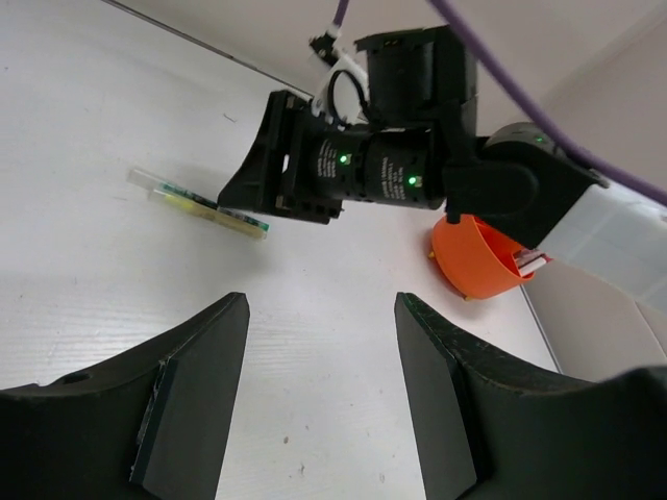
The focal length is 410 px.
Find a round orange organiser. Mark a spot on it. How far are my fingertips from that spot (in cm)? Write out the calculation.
Where the fingertips would meet: pixel (320, 300), depth ≈ 14.9 cm
Round orange organiser: pixel (473, 254), depth ≈ 56.2 cm
Forward = object depth - fingertip depth = 56.2 - 14.9 = 41.3 cm
Right of the fingertips ≈ 19.5 cm
Down from the fingertips ≈ -1.8 cm
Distance = √(forward² + right² + down²) = √(41.3² + 19.5² + (-1.8)²) = 45.7 cm
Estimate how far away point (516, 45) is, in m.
0.675
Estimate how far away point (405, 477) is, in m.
0.397
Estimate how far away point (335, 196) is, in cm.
33.6
